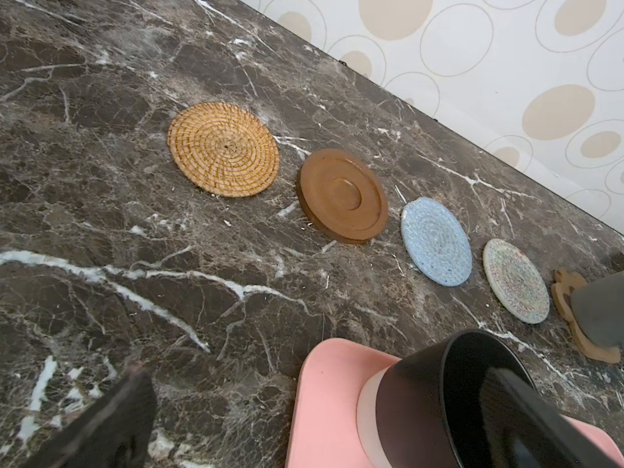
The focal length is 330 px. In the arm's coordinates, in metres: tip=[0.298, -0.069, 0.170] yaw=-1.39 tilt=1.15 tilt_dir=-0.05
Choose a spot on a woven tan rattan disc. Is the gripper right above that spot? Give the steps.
Woven tan rattan disc: at (225, 153)
Going straight down, the gripper lands at: (197, 435)
Gap right in the image ≈ -0.018 m, ignoring height (the point only appears right of the landing spot because of the viewpoint)
Gap up in the image ≈ 0.212 m
Image right, in the arm's axes = (cos(yaw), sin(yaw)) = (cos(-1.39), sin(-1.39)) = (0.180, -0.984)
Image up, in the arm's axes = (-sin(yaw), cos(yaw)) = (0.984, 0.180)
Move = gap right · image right + gap up · image up = -0.018 · (0.180, -0.984) + 0.212 · (0.984, 0.180) = (0.205, 0.056) m
New position = tip + move = (0.298, -0.069) + (0.205, 0.056) = (0.503, -0.013) m
Length of the move = √(0.205² + 0.056²) = 0.213 m
Lined up (within 0.02 m)? 0.213 ≥ 0.02, so no
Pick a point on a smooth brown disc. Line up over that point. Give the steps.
Smooth brown disc: at (344, 203)
Going straight down, the gripper lands at: (197, 435)
Gap right in the image ≈ 0.112 m
Gap up in the image ≈ 0.197 m
Image right, in the arm's axes = (cos(yaw), sin(yaw)) = (cos(-1.39), sin(-1.39)) = (0.180, -0.984)
Image up, in the arm's axes = (-sin(yaw), cos(yaw)) = (0.984, 0.180)
Move = gap right · image right + gap up · image up = 0.112 · (0.180, -0.984) + 0.197 · (0.984, 0.180) = (0.214, -0.075) m
New position = tip + move = (0.298, -0.069) + (0.214, -0.075) = (0.512, -0.144) m
Length of the move = √(0.214² + (-0.075)²) = 0.227 m
Lined up before the move (within 0.02 m)? 0.227 ≥ 0.02, so no
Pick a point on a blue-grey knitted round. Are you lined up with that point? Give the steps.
Blue-grey knitted round: at (433, 235)
Going straight down, the gripper lands at: (197, 435)
Gap right in the image ≈ 0.235 m
Gap up in the image ≈ 0.190 m
Image right, in the arm's axes = (cos(yaw), sin(yaw)) = (cos(-1.39), sin(-1.39)) = (0.180, -0.984)
Image up, in the arm's axes = (-sin(yaw), cos(yaw)) = (0.984, 0.180)
Move = gap right · image right + gap up · image up = 0.235 · (0.180, -0.984) + 0.190 · (0.984, 0.180) = (0.229, -0.197) m
New position = tip + move = (0.298, -0.069) + (0.229, -0.197) = (0.527, -0.266) m
Length of the move = √(0.229² + (-0.197)²) = 0.302 m
Lined up (within 0.02 m)? 0.302 ≥ 0.02, so no
